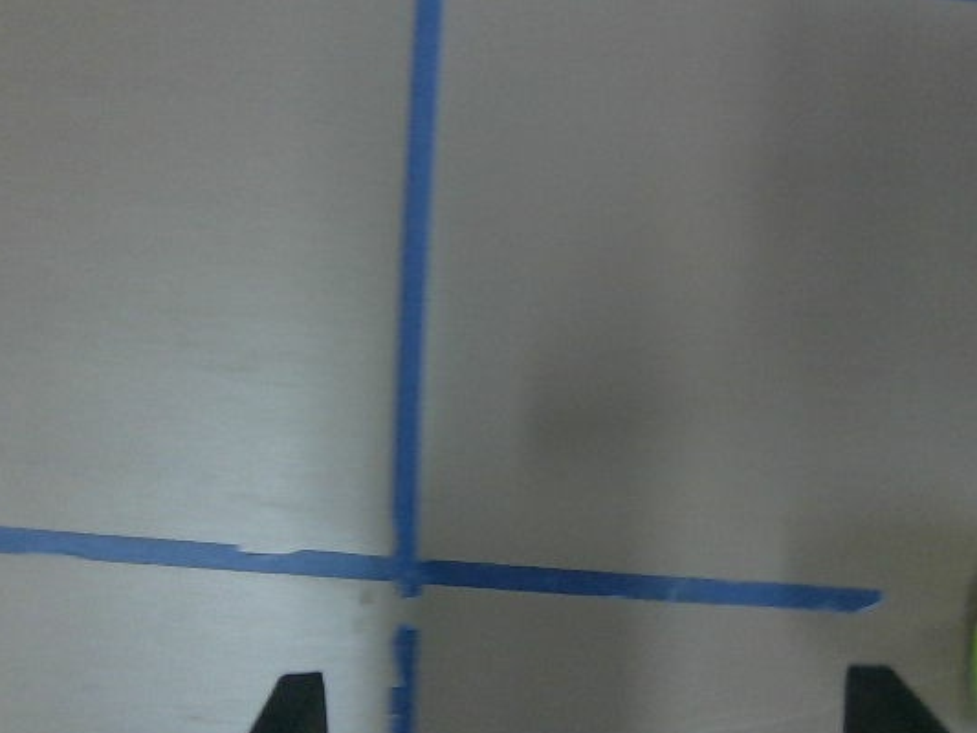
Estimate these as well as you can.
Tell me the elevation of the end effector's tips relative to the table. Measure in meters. The tips are 0.167 metres up.
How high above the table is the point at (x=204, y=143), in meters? It's 0.000 metres up.
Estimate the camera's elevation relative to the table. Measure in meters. It's 0.322 metres up.
